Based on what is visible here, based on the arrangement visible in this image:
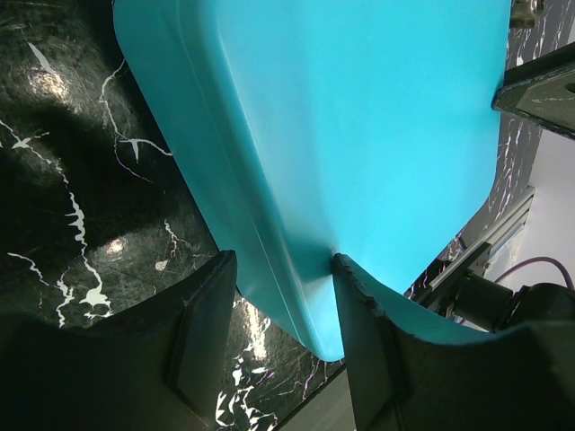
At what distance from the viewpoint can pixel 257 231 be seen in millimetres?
126

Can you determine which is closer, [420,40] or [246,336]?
[420,40]

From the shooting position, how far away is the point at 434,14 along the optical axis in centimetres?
14.6

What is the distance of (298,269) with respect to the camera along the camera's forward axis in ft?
0.44

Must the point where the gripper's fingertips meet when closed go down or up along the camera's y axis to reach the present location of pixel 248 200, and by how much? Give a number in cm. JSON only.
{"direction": "up", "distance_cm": 2.5}

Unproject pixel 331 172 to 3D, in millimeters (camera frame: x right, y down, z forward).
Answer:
(16, -17, 130)

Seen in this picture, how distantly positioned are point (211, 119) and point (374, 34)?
6.8 cm

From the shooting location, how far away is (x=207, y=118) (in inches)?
4.18

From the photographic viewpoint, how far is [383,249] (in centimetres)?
17.0

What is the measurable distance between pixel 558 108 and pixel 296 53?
0.18 m

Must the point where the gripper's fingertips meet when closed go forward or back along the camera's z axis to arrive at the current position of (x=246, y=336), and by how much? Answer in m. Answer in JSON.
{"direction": "forward", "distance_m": 0.080}

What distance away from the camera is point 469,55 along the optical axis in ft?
0.57

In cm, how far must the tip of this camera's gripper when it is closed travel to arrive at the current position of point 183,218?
5.7

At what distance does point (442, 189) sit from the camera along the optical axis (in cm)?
19.6

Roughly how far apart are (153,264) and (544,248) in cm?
76.8

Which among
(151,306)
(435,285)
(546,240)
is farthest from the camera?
(546,240)

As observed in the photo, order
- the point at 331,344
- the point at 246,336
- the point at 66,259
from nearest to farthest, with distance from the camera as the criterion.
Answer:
the point at 66,259
the point at 331,344
the point at 246,336

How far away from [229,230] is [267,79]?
6.9 cm

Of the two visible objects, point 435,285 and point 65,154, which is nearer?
point 65,154

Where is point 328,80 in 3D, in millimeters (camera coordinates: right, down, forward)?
(13, -46, 117)

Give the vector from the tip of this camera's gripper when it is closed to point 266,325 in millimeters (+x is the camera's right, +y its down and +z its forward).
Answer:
(-13, 54, 90)

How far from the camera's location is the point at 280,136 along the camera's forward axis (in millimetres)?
110

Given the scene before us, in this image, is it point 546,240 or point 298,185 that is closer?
point 298,185

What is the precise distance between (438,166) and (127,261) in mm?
162

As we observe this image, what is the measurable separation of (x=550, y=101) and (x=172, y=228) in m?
0.22

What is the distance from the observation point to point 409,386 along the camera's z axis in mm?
63

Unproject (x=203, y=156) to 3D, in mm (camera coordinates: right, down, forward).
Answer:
(-31, -22, 125)
